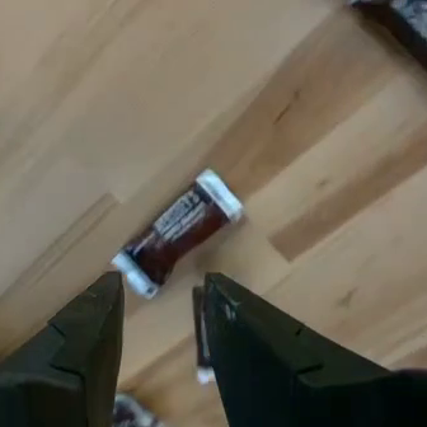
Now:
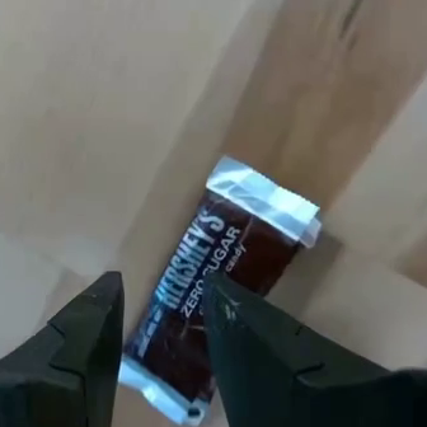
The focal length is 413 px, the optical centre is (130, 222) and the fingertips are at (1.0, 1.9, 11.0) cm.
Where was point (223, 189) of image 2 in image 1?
[203, 184]
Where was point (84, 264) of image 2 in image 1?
[119, 191]
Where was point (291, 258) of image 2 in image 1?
[224, 224]
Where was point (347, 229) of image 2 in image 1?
[251, 213]
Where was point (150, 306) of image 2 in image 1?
[149, 230]
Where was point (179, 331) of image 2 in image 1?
[160, 245]
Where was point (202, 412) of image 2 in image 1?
[155, 290]
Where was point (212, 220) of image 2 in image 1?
[194, 196]
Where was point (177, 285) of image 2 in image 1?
[167, 222]
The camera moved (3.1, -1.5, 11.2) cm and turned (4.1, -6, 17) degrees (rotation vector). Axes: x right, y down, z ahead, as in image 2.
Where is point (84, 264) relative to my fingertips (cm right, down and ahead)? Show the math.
In image 1: (119, 191)
Lens distortion: small
Without the rotation = (119, 191) rotated by (-4.1, 6, -17) degrees = (157, 218)
Parallax in x = 157 − 84 = 73 px
Pixels from centre = 157 − 130 = 27 px
Depth = (focal length × move right − pixels from centre × move ahead) / parallax = (413 × 3.1 − 27 × 11.2) / 73 = (1280.3 − 302.4) / 73 = 977.9 / 73 = 13.4 cm
Right of the camera = (x − centre x) × depth / focal length = (84 − 130) × 13.4 / 413 = -1.5 cm
Down from the camera = (y − centre y) × depth / focal length = (264 − 222) × 13.4 / 413 = 1.4 cm
Offset = (right, down, depth) − fingertips = (-1.5, 1.4, 13.4) − (1.0, 1.9, 11.0) = (-2.5, -0.5, 2.4) cm
Is that point where the fingertips would close? no
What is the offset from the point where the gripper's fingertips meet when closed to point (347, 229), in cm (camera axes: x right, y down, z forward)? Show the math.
In image 1: (251, 213)
Lens distortion: small
Without the rotation = (251, 213) rotated by (-4.1, 6, -17) degrees = (295, 200)
Parallax in x = 295 − 347 = -52 px
Pixels from centre = 295 − 130 = 165 px
Depth = (focal length × move right − pixels from centre × move ahead) / parallax = (413 × 3.1 − 165 × 11.2) / (-52) = (1280.3 − 1848) / (-52) = -567.7 / (-52) = 10.9 cm
Right of the camera = (x − centre x) × depth / focal length = (347 − 130) × 10.9 / 413 = 5.7 cm
Down from the camera = (y − centre y) × depth / focal length = (229 − 222) × 10.9 / 413 = 0.2 cm
Offset = (right, down, depth) − fingertips = (5.7, 0.2, 10.9) − (1.0, 1.9, 11.0) = (4.7, -1.7, -0.1) cm
Is that point where the fingertips would close? maybe
